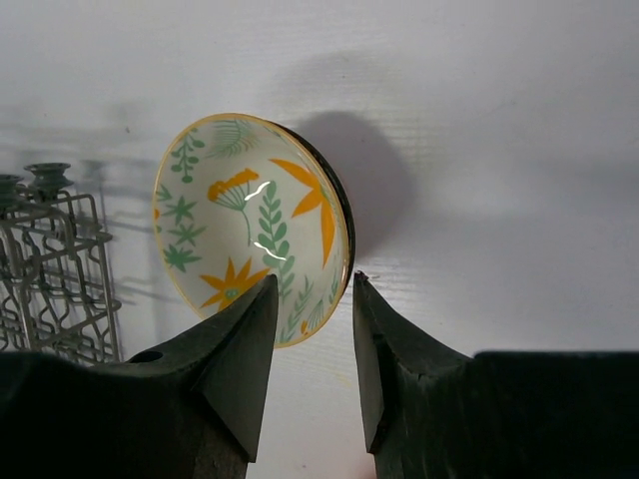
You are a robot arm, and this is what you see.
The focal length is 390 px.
Operator: Estimate, in the real 3D scene, the distance from the point at [606, 44] to the point at [506, 211].
Robot: 0.086 meters
Operator: Estimate, in the real 3D scene, the distance from the point at [142, 73] to the point at [229, 281].
Robot: 0.166 meters
Operator: Estimate, in the real 3D scene, the distance from the point at [617, 113] to the point at [269, 178].
Robot: 0.177 meters
Operator: Looking at this photo, what's the depth of the point at [229, 281]?
Robot: 0.239 meters
Operator: whether the point at [617, 113] is farther from the viewer than the point at [269, 178]
Robot: no
Operator: Which is closer to the camera if you compare the point at [606, 44] and the point at [142, 73]?
Robot: the point at [606, 44]
